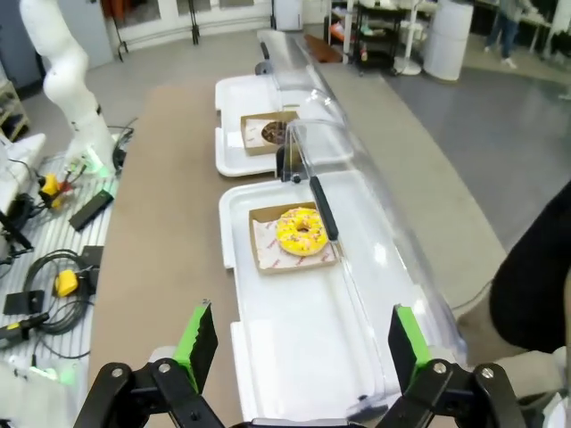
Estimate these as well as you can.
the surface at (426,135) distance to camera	2.242 meters
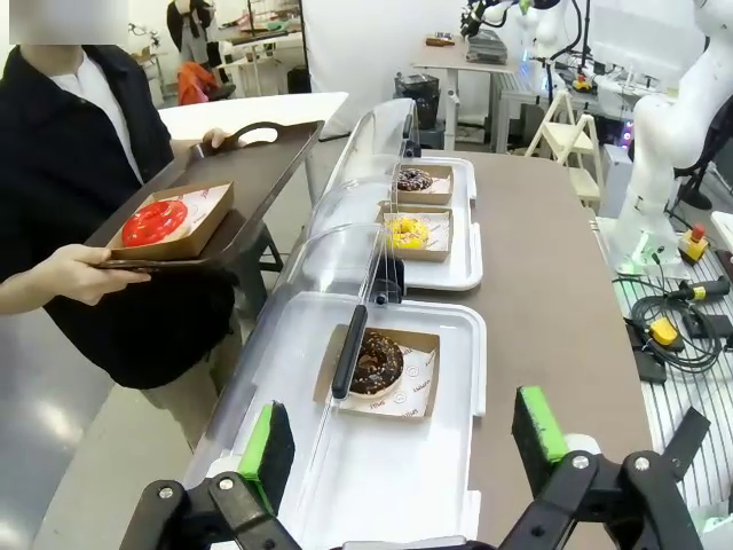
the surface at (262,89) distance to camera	3.643 meters
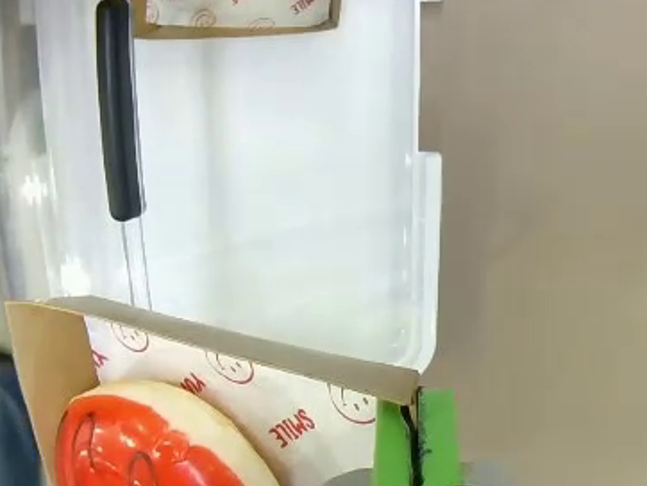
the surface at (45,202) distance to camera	0.472 meters
